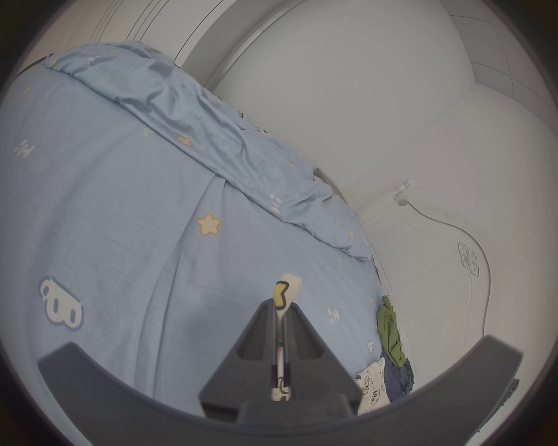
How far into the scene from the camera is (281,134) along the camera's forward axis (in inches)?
46.08

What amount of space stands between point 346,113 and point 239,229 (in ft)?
4.54

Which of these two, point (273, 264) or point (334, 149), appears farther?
point (334, 149)

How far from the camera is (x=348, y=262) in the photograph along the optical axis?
1.754 ft

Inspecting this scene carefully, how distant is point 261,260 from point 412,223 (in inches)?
43.38

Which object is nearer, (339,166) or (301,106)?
(301,106)

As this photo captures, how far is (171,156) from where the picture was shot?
21.0 centimetres

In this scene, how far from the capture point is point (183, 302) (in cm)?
12.3

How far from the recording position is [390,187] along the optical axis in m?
1.11

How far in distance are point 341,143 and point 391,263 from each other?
42.80 inches

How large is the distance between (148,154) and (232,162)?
157mm

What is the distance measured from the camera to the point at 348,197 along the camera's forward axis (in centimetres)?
145.9

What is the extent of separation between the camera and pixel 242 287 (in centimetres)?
18.4

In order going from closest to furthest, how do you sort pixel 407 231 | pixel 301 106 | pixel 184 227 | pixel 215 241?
pixel 184 227 < pixel 215 241 < pixel 407 231 < pixel 301 106

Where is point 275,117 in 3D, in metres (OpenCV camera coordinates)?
(-0.028, -0.851, 1.066)

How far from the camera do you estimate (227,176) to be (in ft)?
0.92

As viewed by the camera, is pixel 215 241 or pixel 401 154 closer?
pixel 215 241

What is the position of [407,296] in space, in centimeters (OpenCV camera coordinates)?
(75.9, 43.9, 66.5)

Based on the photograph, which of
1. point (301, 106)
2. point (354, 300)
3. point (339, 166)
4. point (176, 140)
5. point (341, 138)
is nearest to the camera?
point (176, 140)

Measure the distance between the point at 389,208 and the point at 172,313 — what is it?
51.69 inches

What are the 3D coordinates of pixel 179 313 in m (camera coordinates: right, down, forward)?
(-0.095, 0.087, 0.114)

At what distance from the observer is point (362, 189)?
1.35 metres

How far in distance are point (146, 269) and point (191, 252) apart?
0.182ft
